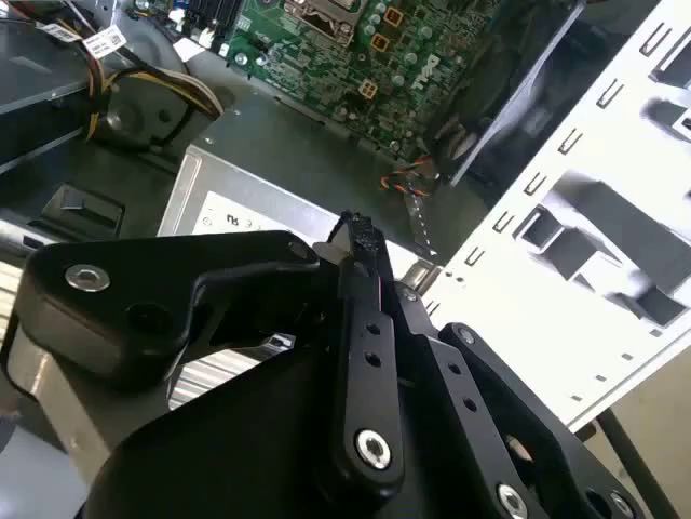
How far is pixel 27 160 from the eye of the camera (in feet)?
0.832

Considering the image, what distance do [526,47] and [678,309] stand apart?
33.3 cm

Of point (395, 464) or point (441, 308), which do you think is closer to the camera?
point (395, 464)

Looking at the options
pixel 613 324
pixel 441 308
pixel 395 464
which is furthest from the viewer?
pixel 613 324

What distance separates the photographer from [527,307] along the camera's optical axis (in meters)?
0.445

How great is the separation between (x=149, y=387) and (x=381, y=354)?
0.140 ft

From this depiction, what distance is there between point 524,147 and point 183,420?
0.189 meters

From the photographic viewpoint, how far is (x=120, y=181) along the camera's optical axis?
317mm

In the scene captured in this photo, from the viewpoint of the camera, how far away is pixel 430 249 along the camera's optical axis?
245 millimetres

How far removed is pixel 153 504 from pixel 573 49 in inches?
8.48

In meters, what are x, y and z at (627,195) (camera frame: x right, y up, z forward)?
(0.247, 0.055, 0.369)

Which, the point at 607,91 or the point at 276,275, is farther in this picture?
the point at 607,91

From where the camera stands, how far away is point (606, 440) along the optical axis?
5.826ft

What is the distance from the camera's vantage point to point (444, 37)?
0.991ft

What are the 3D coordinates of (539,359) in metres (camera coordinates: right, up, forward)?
(0.222, -0.115, 0.484)

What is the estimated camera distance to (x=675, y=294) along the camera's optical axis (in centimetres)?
25.8

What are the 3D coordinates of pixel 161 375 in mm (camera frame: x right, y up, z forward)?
(-29, -19, 68)

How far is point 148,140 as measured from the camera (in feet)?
1.158

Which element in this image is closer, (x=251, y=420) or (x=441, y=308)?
(x=251, y=420)

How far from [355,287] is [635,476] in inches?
68.44

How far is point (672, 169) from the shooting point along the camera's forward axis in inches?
14.01

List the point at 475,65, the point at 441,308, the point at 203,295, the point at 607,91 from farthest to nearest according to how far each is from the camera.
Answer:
the point at 475,65 > the point at 441,308 > the point at 607,91 > the point at 203,295

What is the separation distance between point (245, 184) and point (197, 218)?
0.034m
